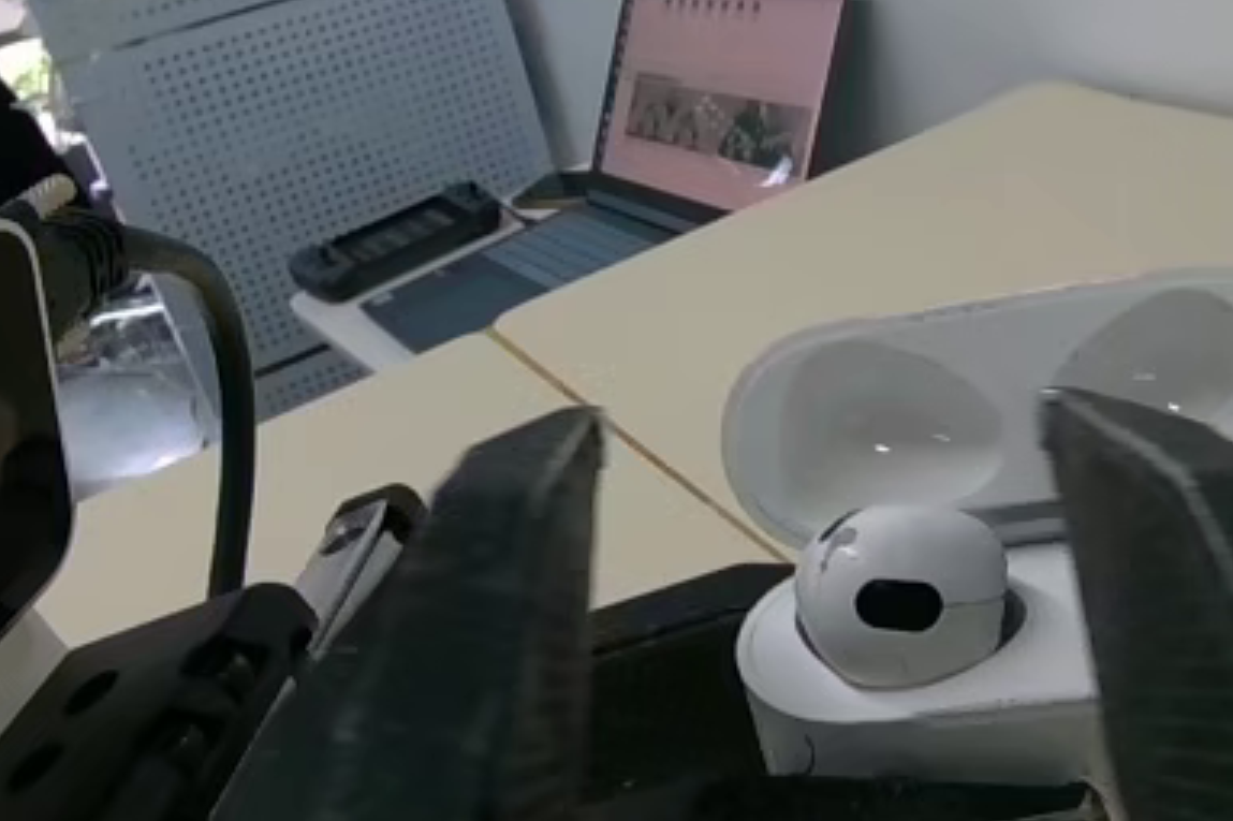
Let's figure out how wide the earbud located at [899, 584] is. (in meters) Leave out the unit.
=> 0.018
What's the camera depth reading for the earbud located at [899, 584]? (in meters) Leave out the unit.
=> 0.107
